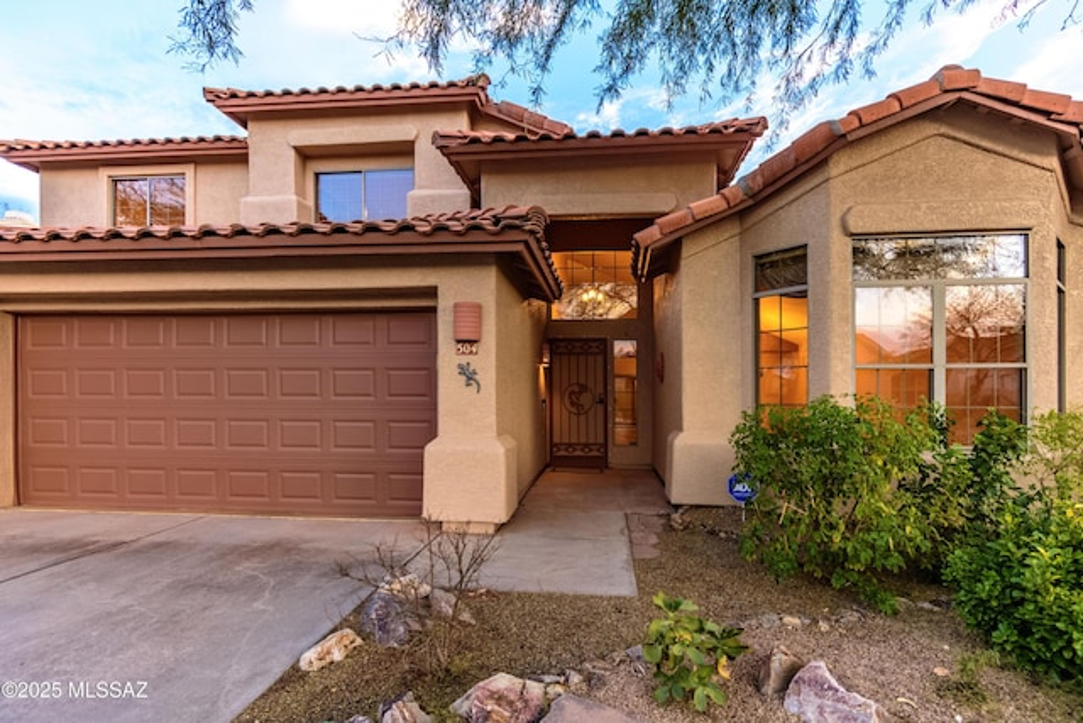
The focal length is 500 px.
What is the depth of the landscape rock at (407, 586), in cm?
340.1
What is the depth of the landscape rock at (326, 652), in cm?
302.5
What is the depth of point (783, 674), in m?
2.658
